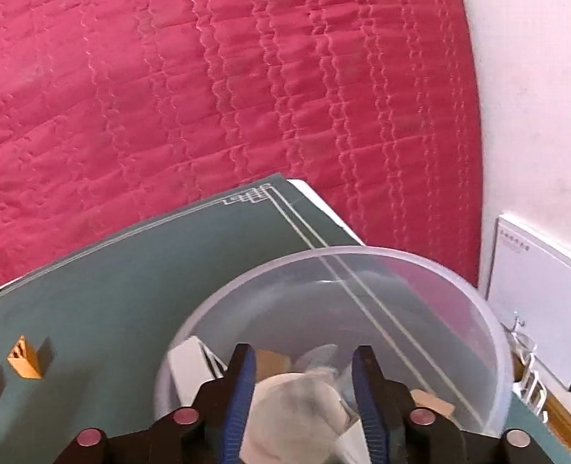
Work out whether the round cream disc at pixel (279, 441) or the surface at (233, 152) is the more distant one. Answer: surface at (233, 152)
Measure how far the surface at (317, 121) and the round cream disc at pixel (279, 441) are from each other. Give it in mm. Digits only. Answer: 552
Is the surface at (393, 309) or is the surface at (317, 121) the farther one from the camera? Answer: surface at (317, 121)
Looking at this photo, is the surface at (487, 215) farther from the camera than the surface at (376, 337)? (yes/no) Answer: Yes
